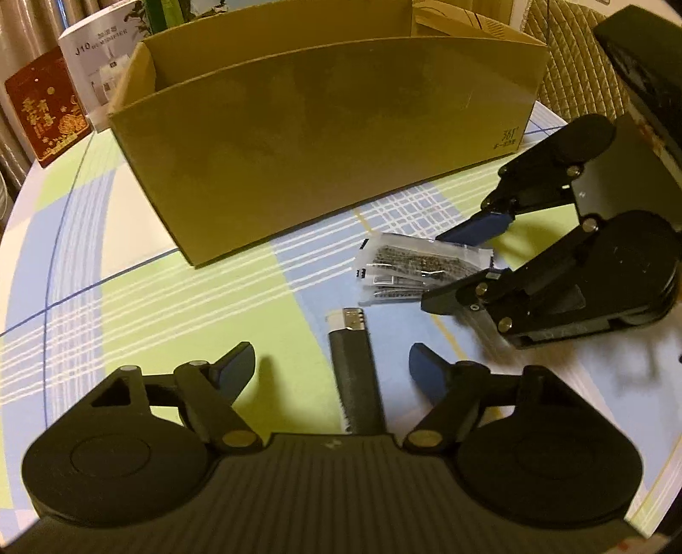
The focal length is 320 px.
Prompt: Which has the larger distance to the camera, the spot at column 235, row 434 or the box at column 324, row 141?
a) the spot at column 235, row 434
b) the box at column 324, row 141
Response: b

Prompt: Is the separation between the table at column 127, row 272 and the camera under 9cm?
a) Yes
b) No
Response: b

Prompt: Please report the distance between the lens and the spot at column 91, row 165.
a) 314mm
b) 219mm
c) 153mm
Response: a

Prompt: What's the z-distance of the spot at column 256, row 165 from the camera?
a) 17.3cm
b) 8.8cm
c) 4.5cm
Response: a

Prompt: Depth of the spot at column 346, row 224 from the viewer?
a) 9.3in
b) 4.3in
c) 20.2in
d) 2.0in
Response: a

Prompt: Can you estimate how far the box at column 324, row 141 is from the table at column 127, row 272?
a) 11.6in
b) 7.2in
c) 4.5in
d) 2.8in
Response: b

